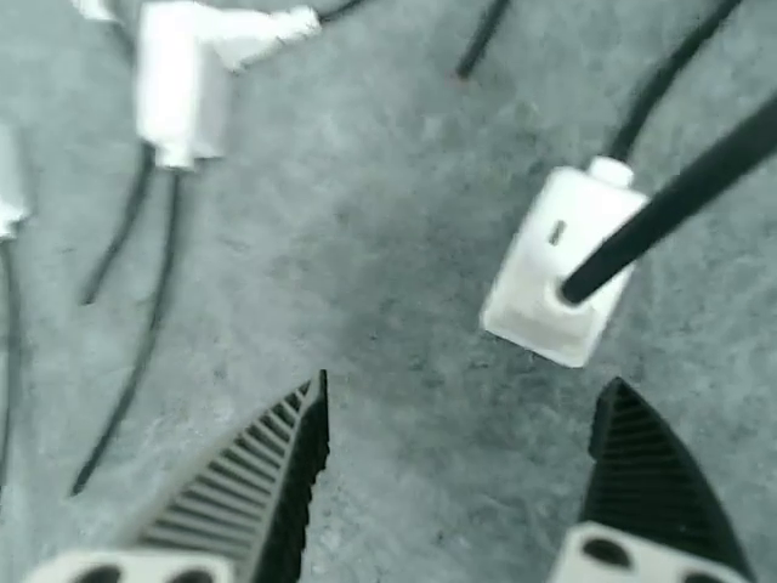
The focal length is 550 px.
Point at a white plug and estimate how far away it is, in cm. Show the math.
Position in the image: (580, 207)
Edges: (530, 349), (615, 160)
Size in pixels = sqrt((615 - 530)**2 + (349 - 160)**2) = 207 px
Real size ~ 5.8 cm
Distance from the camera = focal length * real size / size in pixels = 550 * 5.8 / 207 = 15.4 cm
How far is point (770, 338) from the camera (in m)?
0.145
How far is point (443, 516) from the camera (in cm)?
17.1
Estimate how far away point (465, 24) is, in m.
0.176
